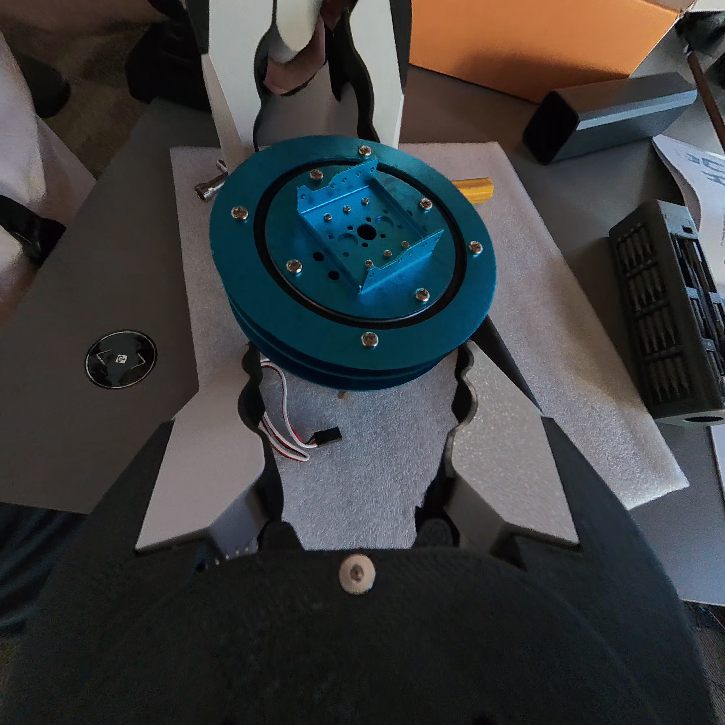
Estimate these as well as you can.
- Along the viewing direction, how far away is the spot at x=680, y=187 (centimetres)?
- 29.3 centimetres
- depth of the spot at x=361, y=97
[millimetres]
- 169 millimetres
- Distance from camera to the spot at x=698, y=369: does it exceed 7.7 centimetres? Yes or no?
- Yes
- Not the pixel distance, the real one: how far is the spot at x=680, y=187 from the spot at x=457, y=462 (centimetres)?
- 40.7 centimetres
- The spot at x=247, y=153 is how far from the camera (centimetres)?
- 14.2 centimetres
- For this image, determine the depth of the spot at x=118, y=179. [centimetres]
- 20.7 centimetres
